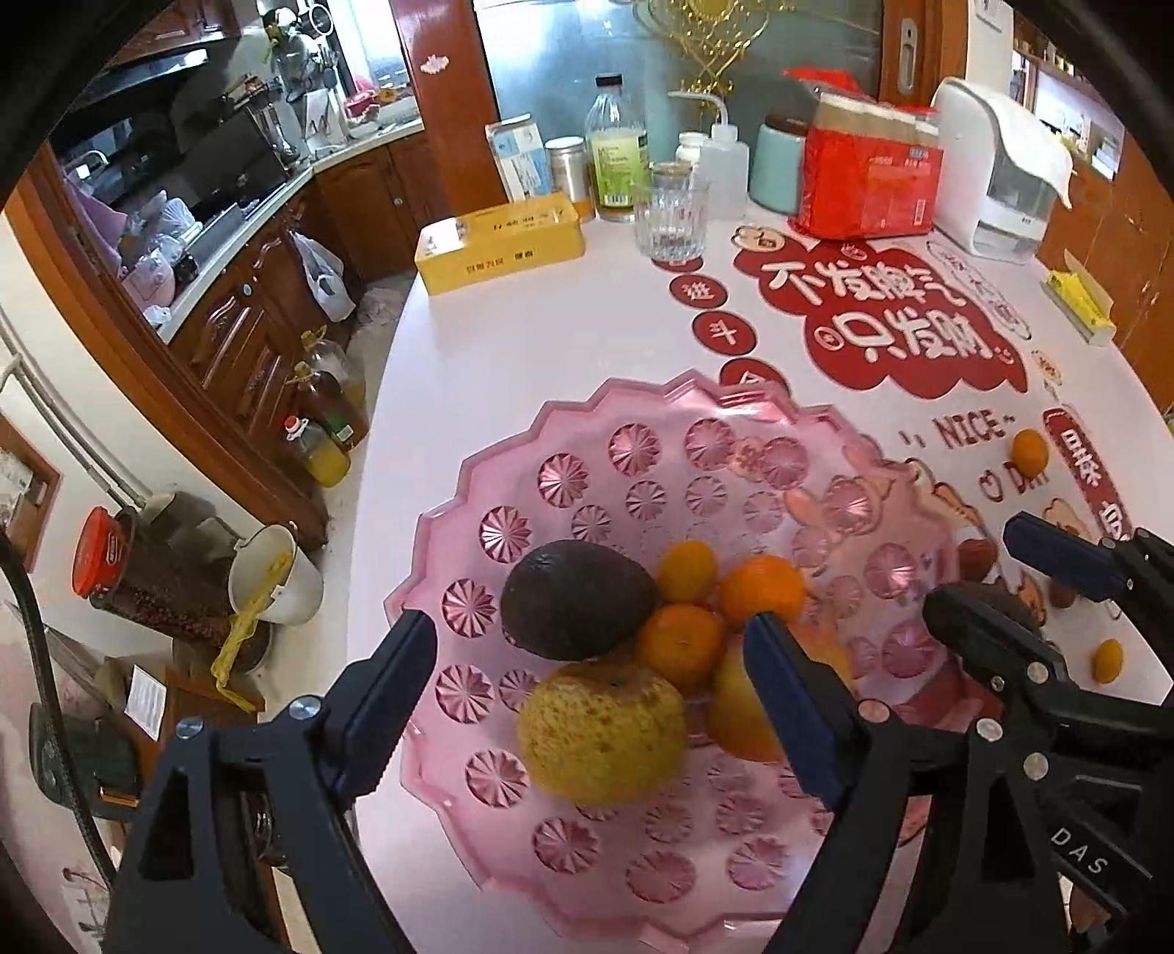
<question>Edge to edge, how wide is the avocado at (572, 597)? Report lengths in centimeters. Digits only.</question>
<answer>6</answer>
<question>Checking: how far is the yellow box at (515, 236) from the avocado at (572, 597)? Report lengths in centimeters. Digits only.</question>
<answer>39</answer>
